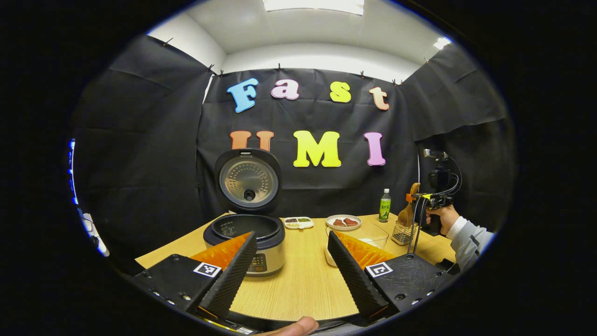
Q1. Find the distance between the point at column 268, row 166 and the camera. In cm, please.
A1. Roughly 45.4 cm

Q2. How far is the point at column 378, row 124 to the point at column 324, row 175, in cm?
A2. Roughly 60.3 cm

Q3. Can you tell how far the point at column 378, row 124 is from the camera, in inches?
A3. Roughly 37.8 in

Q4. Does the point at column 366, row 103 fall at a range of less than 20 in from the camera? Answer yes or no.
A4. No

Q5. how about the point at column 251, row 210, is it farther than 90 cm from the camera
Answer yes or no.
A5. No

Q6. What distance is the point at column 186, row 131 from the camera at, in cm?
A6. Roughly 80.6 cm

